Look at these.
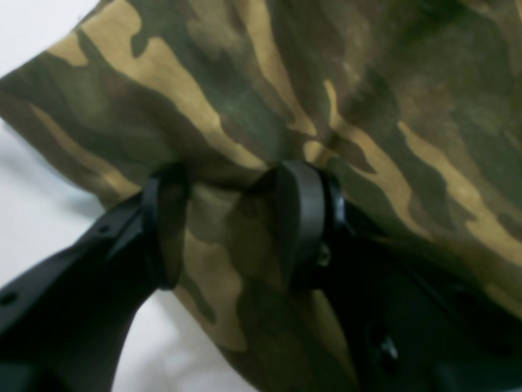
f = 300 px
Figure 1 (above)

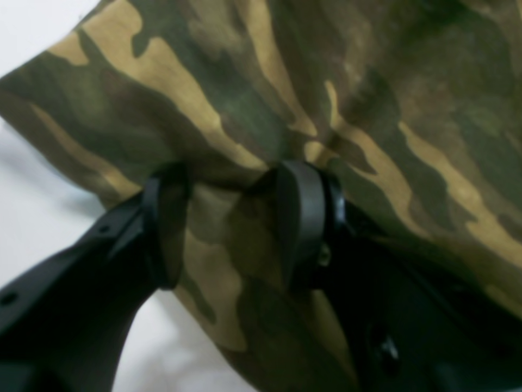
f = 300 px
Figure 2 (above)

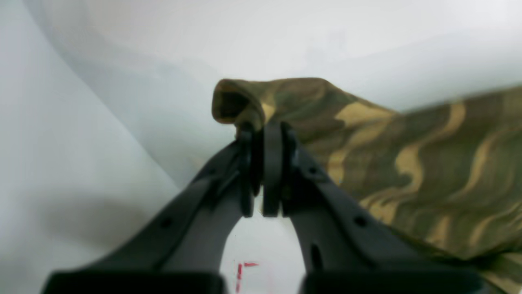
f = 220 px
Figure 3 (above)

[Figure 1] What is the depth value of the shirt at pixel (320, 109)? 123 mm.
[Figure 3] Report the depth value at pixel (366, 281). 39 mm.
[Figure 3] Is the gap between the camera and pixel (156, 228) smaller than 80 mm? Yes.
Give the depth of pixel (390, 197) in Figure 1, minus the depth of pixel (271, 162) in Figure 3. 33 mm.
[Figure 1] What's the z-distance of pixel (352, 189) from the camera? 127 mm.
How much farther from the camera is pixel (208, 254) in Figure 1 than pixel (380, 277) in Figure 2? 43 mm.
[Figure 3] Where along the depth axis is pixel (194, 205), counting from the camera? 68 mm.
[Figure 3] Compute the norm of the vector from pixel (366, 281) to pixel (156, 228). 53 mm.
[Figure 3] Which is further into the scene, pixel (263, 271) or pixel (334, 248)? Pixel (263, 271).
